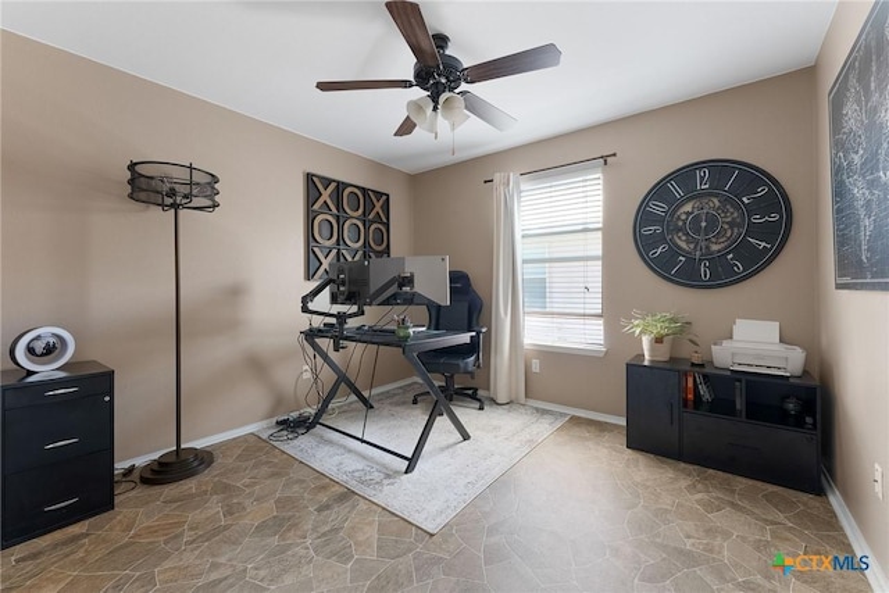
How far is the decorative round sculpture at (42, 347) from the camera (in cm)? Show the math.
Opposite edges: (9, 349), (75, 349)
True span: about 34.0 cm
Apparent span = 75 - 9 = 66 px
Focal length: about 360 px
Depth = focal length * true span / apparent span = 360 * 34.0 / 66 = 185.5 cm
